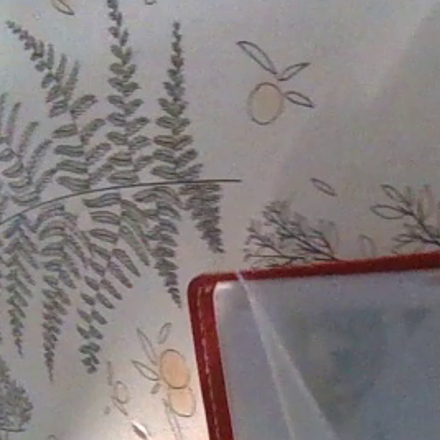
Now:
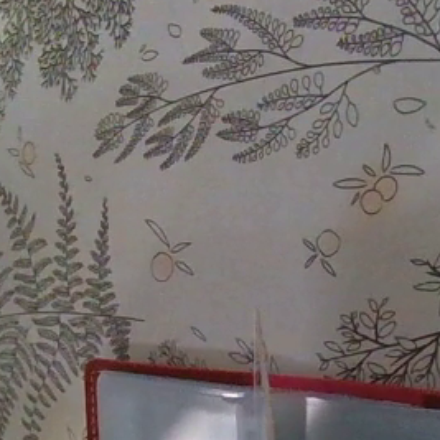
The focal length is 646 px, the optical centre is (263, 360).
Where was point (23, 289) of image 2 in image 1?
[68, 164]
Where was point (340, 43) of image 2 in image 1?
out of view
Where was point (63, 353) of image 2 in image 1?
[127, 238]
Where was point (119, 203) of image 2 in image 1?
[197, 26]
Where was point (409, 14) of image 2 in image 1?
out of view
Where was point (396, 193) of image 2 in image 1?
out of view
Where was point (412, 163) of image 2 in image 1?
out of view
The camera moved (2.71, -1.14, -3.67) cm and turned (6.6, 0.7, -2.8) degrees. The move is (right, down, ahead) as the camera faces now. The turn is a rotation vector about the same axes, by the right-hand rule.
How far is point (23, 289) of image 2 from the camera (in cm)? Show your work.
In image 1: (68, 164)
Lens distortion: small
Corrected for the turn = (68, 164) rotated by (-6.6, -0.7, 2.8) degrees = (73, 233)
Shift in y = 233 - 289 = -56 px
Pixels from centre = 233 - 360 = -127 px
Depth = (focal length * move down - pixels from centre * move ahead) / shift = (646 * (-1.14) - (-127) * (-3.67)) / (-56) = (-736.44 - 466.09) / (-56) = -1202.53 / (-56) = 21.5 cm
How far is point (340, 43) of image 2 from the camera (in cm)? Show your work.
In image 1: out of view, so can't triangulate
Depth ≈ 12.8 cm
